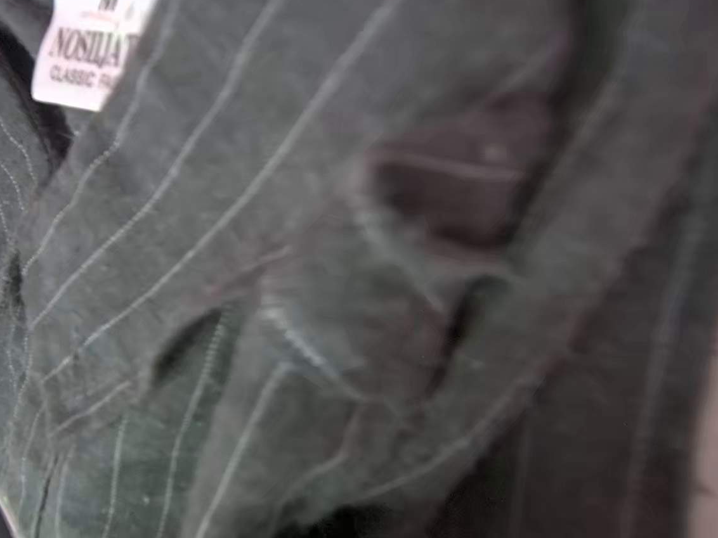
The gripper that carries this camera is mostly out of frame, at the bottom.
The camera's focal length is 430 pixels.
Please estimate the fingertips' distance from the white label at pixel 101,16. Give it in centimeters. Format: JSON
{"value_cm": 10.7}

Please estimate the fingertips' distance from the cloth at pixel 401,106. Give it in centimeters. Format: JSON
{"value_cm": 8.3}

